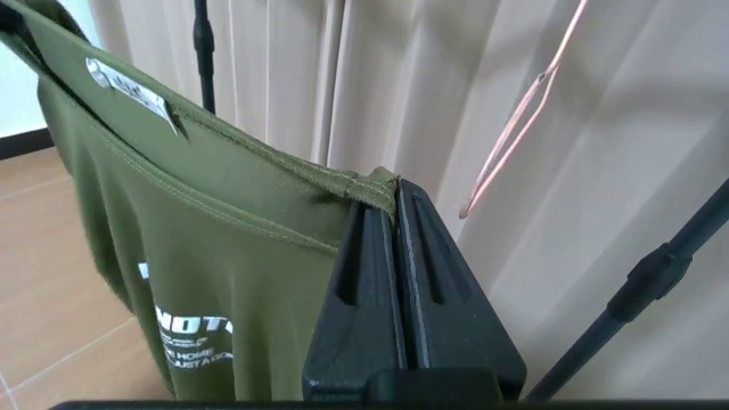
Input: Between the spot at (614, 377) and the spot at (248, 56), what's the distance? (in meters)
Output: ~1.03 m
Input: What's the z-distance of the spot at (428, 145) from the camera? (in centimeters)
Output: About 66 cm from the camera.
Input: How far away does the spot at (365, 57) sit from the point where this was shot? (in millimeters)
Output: Looks like 657 mm.
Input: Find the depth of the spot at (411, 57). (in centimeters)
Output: The camera is 63 cm from the spot at (411, 57).
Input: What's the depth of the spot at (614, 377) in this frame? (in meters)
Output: The depth is 0.74 m.
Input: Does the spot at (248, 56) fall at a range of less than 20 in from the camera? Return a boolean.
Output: False
